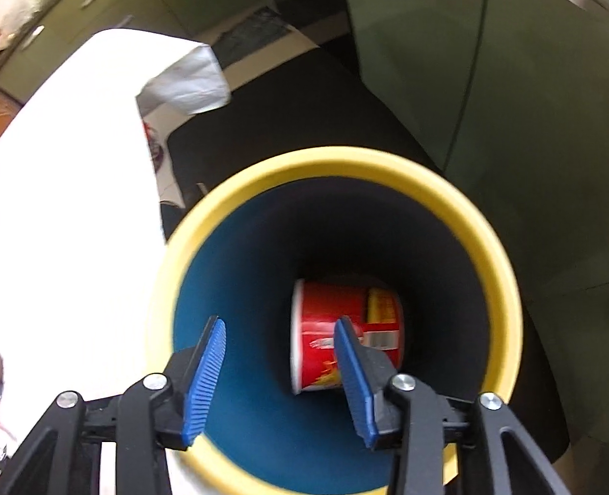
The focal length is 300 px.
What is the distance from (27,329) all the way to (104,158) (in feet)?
0.513

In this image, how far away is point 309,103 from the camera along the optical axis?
0.954m

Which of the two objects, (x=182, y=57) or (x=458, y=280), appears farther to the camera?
(x=182, y=57)

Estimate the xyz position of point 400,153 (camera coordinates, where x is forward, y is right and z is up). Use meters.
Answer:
(0.817, 0.282, 0.272)

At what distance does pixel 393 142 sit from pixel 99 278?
84.6 centimetres

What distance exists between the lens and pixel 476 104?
1.438 feet

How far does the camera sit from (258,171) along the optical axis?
191 millimetres

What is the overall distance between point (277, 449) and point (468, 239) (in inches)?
7.09

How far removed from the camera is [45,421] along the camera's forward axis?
45 millimetres

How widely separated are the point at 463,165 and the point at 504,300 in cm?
59.2

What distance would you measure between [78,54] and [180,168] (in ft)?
2.649

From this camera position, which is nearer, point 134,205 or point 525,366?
point 134,205

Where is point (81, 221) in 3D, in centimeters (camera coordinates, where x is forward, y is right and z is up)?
(16.4, -15.0, 1.9)

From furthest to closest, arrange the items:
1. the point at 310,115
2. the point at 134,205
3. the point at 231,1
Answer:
the point at 231,1
the point at 310,115
the point at 134,205

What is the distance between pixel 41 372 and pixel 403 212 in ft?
0.951

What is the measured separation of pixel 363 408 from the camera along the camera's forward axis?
0.073 metres

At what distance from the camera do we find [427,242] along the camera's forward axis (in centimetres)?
19.8

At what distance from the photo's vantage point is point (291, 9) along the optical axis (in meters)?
0.912

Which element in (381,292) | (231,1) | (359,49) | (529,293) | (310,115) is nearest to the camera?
(381,292)

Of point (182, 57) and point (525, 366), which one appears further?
point (525, 366)

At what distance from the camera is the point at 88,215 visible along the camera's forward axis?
0.167 meters

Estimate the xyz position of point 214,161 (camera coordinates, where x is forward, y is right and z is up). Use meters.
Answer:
(0.984, -0.309, 0.301)

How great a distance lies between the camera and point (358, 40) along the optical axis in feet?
2.251
